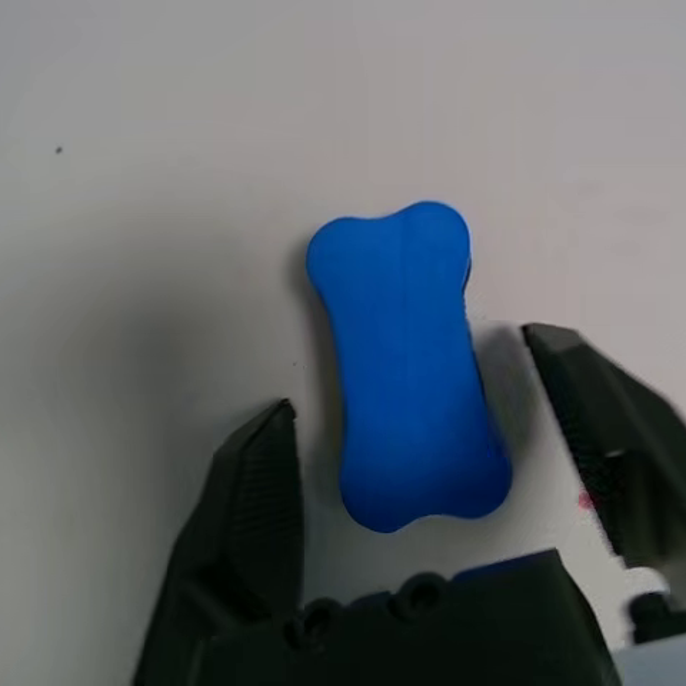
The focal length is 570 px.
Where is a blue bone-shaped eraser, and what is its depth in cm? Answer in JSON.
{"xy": [405, 372], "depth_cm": 12.5}
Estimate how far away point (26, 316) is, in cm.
15.9
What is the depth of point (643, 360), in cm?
15.8
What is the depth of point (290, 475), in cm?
12.3
